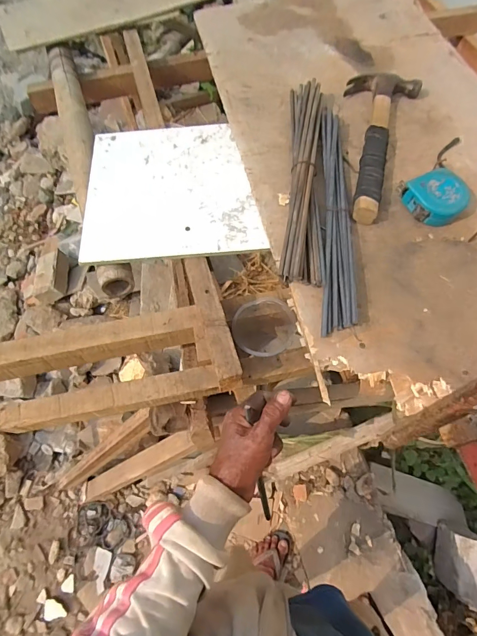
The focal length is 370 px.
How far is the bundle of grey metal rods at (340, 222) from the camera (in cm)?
54.5
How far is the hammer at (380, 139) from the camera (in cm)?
61.1
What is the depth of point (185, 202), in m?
0.605
